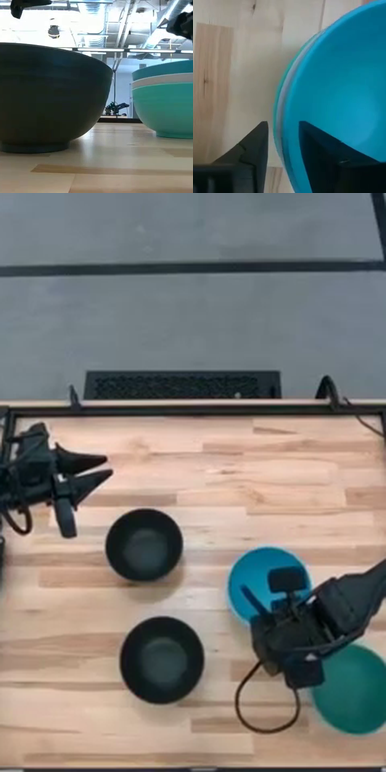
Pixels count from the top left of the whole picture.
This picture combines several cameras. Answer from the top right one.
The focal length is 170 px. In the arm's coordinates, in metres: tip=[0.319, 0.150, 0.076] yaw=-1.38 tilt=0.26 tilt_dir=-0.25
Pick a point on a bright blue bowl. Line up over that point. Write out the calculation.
Bright blue bowl: at (362, 85)
Going straight down, the gripper lands at: (283, 126)
Gap right in the image ≈ 0.083 m
Gap up in the image ≈ 0.023 m
Image right, in the arm's axes = (cos(yaw), sin(yaw)) = (cos(-1.38), sin(-1.38)) = (0.190, -0.982)
Image up, in the arm's axes = (-sin(yaw), cos(yaw)) = (0.982, 0.190)
Move = gap right × image right + gap up × image up = 0.083 × (0.190, -0.982) + 0.023 × (0.982, 0.190) = (0.038, -0.077) m
Target = tip + move = (0.319, 0.150) + (0.038, -0.077) = (0.357, 0.073) m
Length of the move = √(0.038² + (-0.077)²) = 0.086 m
Lined up before the move (within 0.02 m)? 0.086 ≥ 0.02, so no
